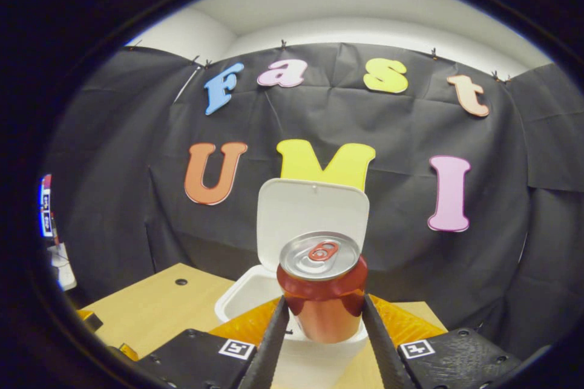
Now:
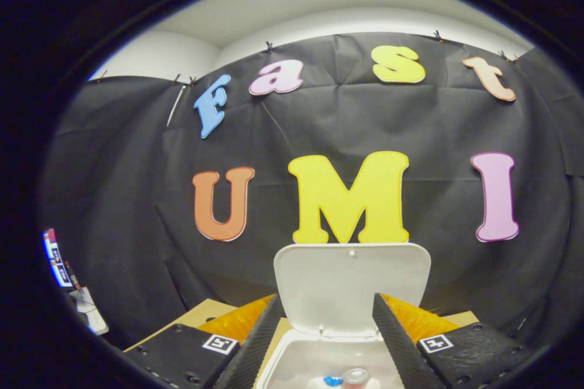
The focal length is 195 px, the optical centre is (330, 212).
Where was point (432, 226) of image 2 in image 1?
[389, 210]
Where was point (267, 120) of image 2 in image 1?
[267, 107]
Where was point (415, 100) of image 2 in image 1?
[392, 107]
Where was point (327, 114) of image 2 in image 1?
[317, 109]
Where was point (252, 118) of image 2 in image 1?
[254, 103]
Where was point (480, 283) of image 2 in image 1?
[431, 270]
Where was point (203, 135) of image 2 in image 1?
[208, 112]
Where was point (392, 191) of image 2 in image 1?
[357, 176]
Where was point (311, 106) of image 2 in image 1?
[306, 101]
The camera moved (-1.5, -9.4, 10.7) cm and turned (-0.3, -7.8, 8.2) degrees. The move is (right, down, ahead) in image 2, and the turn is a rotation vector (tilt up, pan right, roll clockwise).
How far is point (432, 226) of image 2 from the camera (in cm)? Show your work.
Match in image 1: (389, 210)
Lens distortion: too large to triangulate
Estimated depth ≈ 50.0 cm
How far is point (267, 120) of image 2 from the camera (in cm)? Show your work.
Match in image 1: (267, 107)
Lens distortion: too large to triangulate
Estimated depth ≈ 58.8 cm
